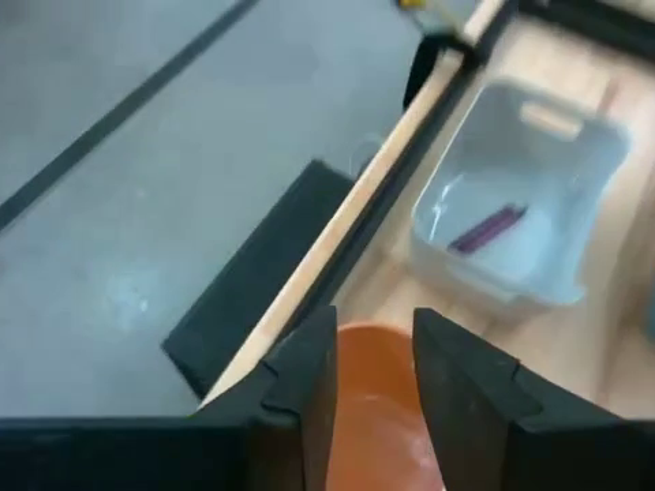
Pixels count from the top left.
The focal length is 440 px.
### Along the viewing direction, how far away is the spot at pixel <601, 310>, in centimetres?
39.3 cm

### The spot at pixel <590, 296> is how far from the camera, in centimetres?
39.9 cm

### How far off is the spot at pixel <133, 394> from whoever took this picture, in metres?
1.140 m

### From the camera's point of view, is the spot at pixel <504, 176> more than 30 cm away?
Yes

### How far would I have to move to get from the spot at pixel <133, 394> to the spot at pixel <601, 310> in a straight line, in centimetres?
110.7 cm

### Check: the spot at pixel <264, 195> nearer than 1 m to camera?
No

